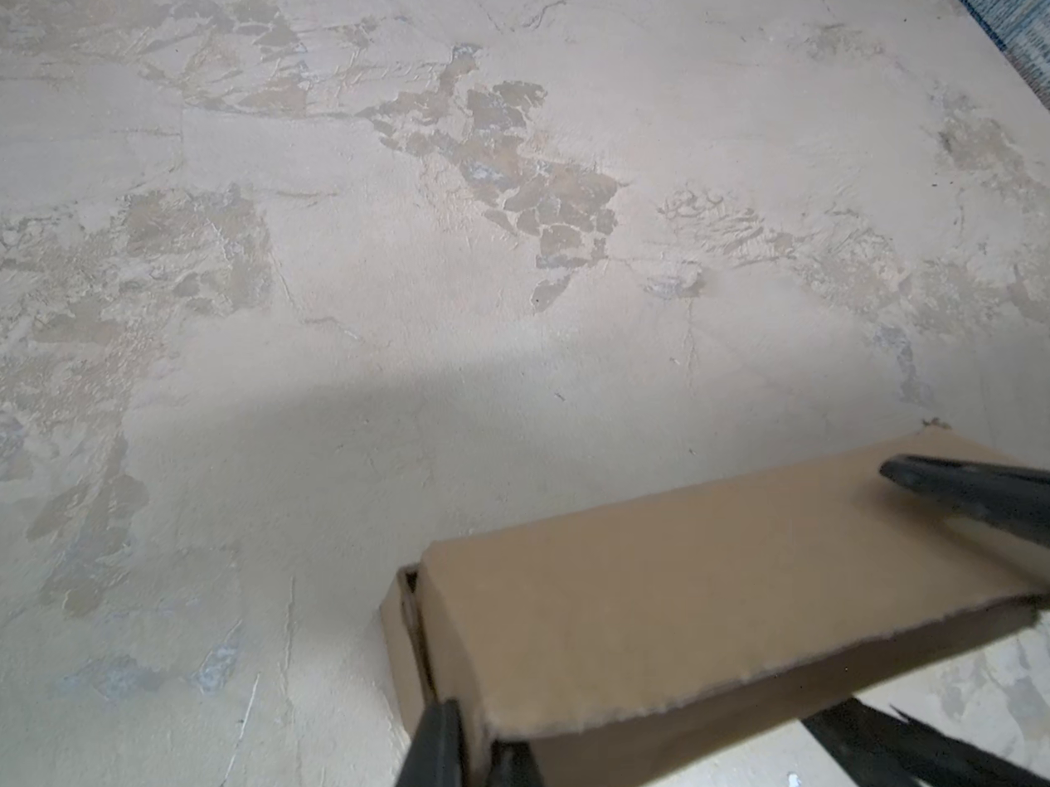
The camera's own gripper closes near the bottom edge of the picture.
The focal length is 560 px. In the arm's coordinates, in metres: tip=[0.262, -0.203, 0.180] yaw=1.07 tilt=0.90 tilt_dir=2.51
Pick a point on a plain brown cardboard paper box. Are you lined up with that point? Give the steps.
Plain brown cardboard paper box: pixel (637, 631)
Spot straight below the gripper: (401, 707)
Offset right in the image ≈ 0.029 m
Offset up in the image ≈ 0.015 m
Image right, in the arm's axes = (cos(yaw), sin(yaw)) = (cos(1.07), sin(1.07)) = (0.480, 0.877)
Image up, in the arm's axes = (-sin(yaw), cos(yaw)) = (-0.877, 0.480)
Move = offset right * image right + offset up * image up = 0.029 * (0.480, 0.877) + 0.015 * (-0.877, 0.480) = (0.001, 0.033) m
New position = tip + move = (0.262, -0.203) + (0.001, 0.033) = (0.263, -0.170) m
Length of the move = sqrt(0.001^2 + 0.033^2) = 0.033 m
Lined up (within 0.02 m)? 0.033 >= 0.02, so no
